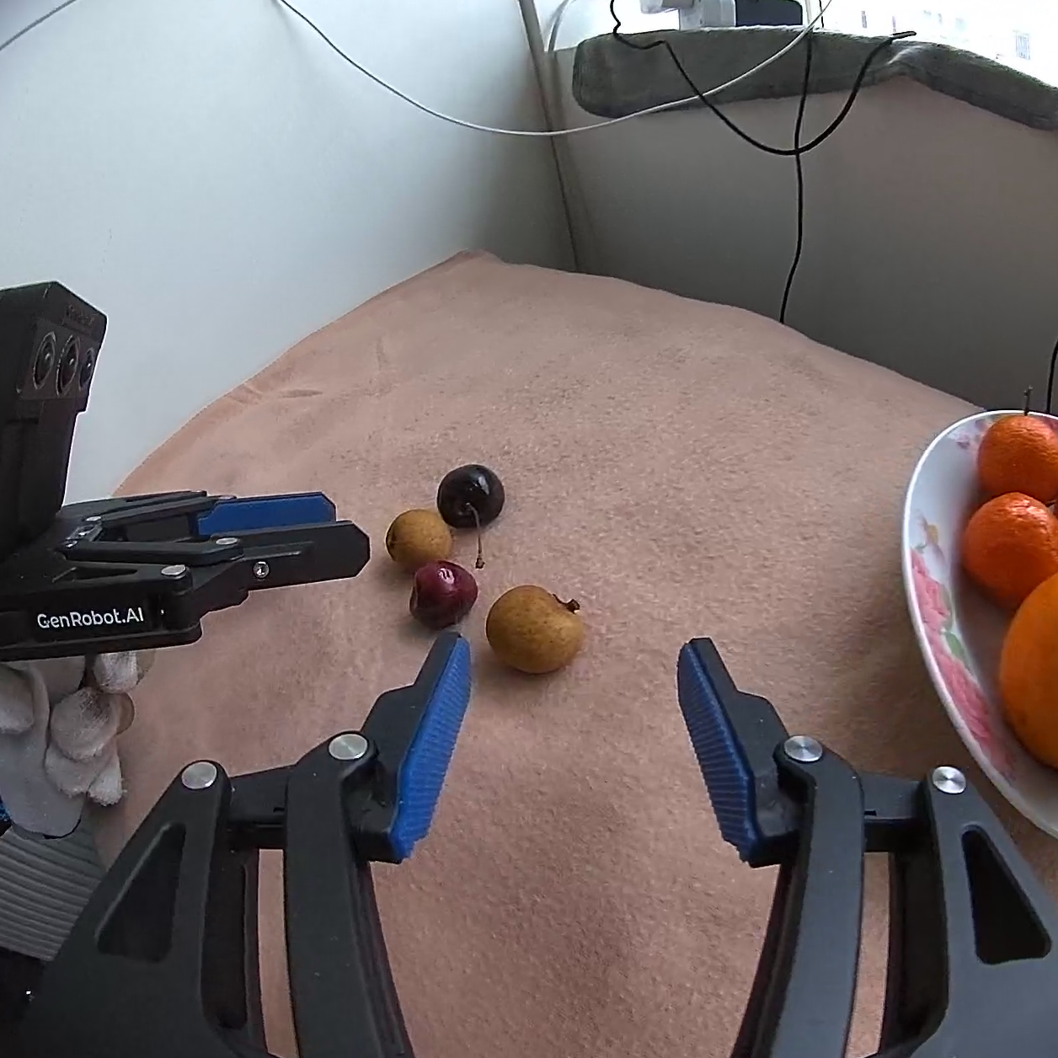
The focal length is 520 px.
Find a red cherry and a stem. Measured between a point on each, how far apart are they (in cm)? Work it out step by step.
Red cherry: at (443, 592), depth ≈ 17.5 cm
Stem: at (479, 537), depth ≈ 20.9 cm
Offset across the image ≈ 1.9 cm
Depth offset = 20.9 − 17.5 = 3.4 cm
Total distance = √(offset across the image² + depth offset²) = √(1.9² + 3.4²) = 3.9 cm
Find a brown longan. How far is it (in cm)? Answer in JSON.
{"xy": [418, 537], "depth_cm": 19.3}
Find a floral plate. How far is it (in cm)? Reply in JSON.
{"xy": [952, 659], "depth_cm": 11.4}
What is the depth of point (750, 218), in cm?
36.3
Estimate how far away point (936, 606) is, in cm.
12.5
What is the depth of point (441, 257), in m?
0.433
